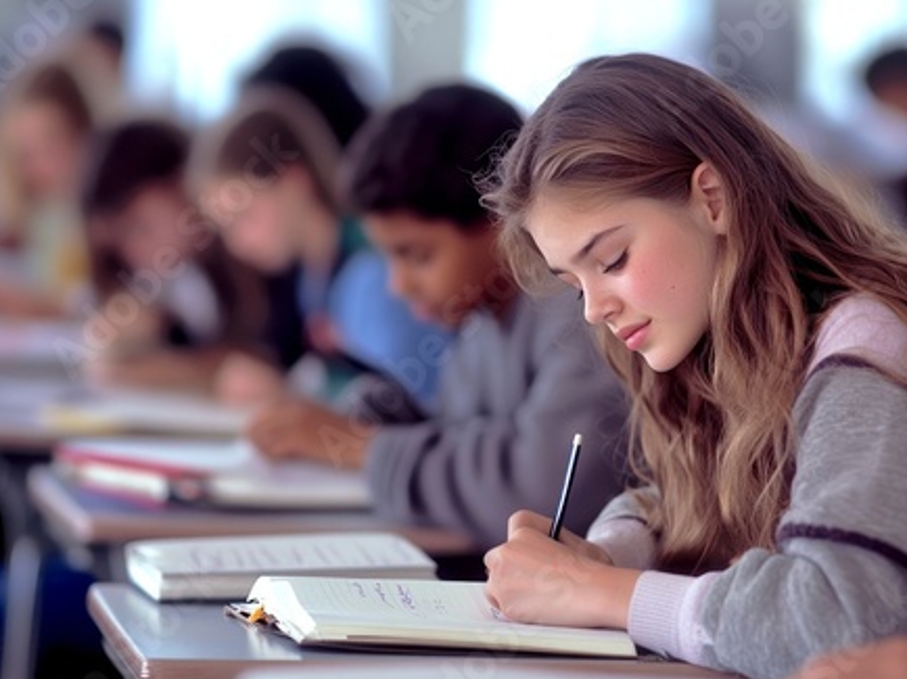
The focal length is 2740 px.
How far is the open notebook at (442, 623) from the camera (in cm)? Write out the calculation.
Opposite edges: (265, 618), (627, 633)
True size ≈ 29.7 cm
Size in the image = √((627 - 265)² + (633 - 618)²) = 362 px
Depth = focal length × true size / size in the image = 2740 × 29.7 / 362 = 224.8 cm
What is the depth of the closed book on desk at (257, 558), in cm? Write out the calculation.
Opposite edges: (126, 572), (434, 560)
True size ≈ 30.8 cm
Size in the image = √((434 - 126)² + (572 - 560)²) = 308 px
Depth = focal length × true size / size in the image = 2740 × 30.8 / 308 = 274.0 cm
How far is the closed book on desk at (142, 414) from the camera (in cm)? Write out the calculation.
Opposite edges: (42, 412), (245, 414)
True size ≈ 35.1 cm
Size in the image = √((245 - 42)² + (414 - 412)²) = 203 px
Depth = focal length × true size / size in the image = 2740 × 35.1 / 203 = 473.8 cm
